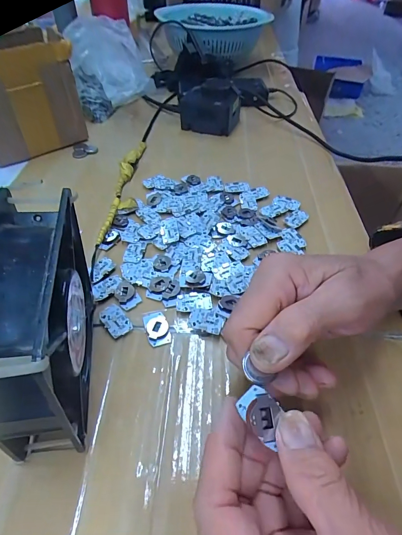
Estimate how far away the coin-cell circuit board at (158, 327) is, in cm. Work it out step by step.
Endpoints: (152, 313), (162, 345)
Real size ≈ 2.7 cm
Size in pixels = sqrt((162 - 152)^2 + (345 - 313)^2) = 34 px
Focal length ≈ 330 px
Distance = focal length * real size / size in pixels = 330 * 2.7 / 34 = 26.2 cm
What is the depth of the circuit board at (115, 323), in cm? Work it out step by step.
Endpoints: (105, 308), (125, 335)
Real size ≈ 2.7 cm
Size in pixels = sqrt((125 - 105)^2 + (335 - 308)^2) = 34 px
Distance = focal length * real size / size in pixels = 330 * 2.7 / 34 = 26.2 cm
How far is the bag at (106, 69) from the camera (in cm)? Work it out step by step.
Endpoints: (78, 16), (109, 116)
Real size ≈ 15.7 cm
Size in pixels = sqrt((109 - 78)^2 + (116 - 16)^2) = 105 px
Distance = focal length * real size / size in pixels = 330 * 15.7 / 105 = 49.3 cm
